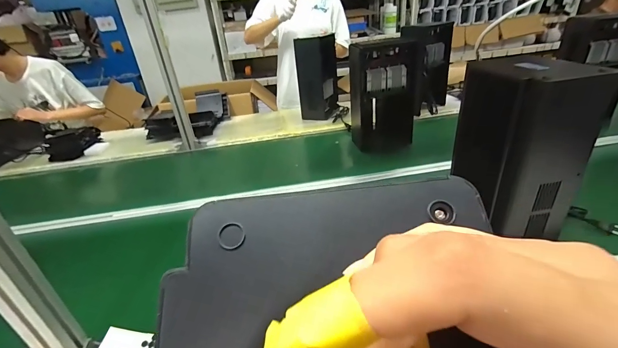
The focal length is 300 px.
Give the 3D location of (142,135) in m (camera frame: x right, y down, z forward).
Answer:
(-0.750, -0.173, 1.365)

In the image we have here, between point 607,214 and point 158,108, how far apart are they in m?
1.865

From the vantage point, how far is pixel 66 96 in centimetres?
151.1

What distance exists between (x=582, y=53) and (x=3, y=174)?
2148mm

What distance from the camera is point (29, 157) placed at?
1277 millimetres

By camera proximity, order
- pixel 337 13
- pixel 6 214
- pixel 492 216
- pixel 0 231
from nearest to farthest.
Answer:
1. pixel 0 231
2. pixel 492 216
3. pixel 6 214
4. pixel 337 13

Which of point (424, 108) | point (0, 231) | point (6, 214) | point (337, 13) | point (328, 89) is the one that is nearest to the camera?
point (0, 231)

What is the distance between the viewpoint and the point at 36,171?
1.195m

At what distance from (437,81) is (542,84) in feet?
3.166

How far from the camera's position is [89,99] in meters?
1.580

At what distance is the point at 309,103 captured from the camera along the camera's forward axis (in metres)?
1.398

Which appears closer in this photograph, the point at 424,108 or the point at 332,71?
the point at 424,108

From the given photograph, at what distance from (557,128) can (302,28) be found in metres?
1.345

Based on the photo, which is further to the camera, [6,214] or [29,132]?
[29,132]

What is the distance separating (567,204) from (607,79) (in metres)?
0.228

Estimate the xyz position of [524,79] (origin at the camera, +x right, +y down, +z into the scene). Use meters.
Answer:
(0.323, -0.141, 0.454)

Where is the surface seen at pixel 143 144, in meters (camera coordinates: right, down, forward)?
(-0.732, -0.133, 1.344)

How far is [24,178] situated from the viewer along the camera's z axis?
3.962 feet

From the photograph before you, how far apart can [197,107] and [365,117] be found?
90.1 cm

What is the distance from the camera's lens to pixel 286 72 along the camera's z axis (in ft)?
5.263

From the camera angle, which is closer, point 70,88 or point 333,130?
point 333,130

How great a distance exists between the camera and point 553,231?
0.571m

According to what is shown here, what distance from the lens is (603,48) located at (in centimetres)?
105.8
